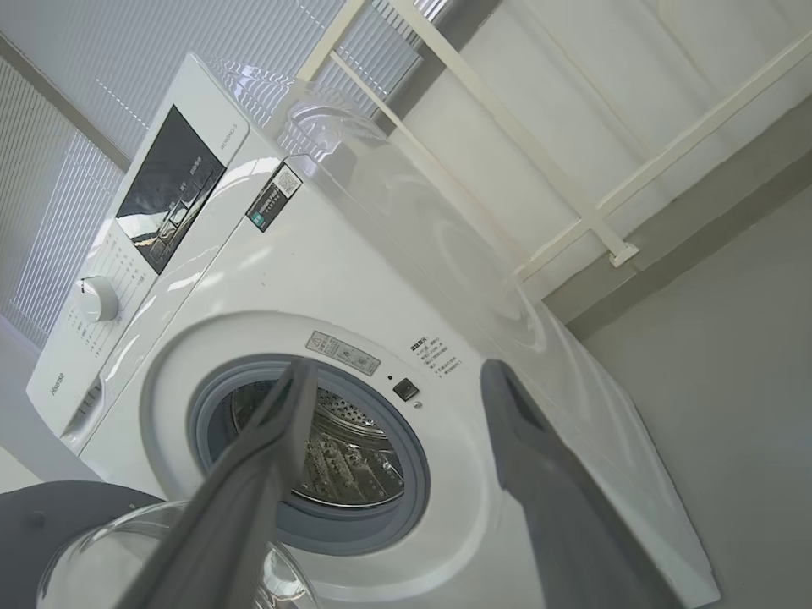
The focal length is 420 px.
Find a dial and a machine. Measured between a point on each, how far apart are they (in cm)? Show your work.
Dial: at (93, 297), depth ~ 45.9 cm
Machine: at (352, 278), depth ~ 37.7 cm
Difference in the image plane ~ 29.6 cm
Depth difference = 45.9 - 37.7 = 8.2 cm
Total distance = sqrt(difference in the image plane**2 + depth difference**2) = sqrt(29.6**2 + 8.2**2) = 30.7 cm
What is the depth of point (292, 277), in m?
0.392
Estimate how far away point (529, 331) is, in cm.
55.9
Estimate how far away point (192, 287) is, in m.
0.429
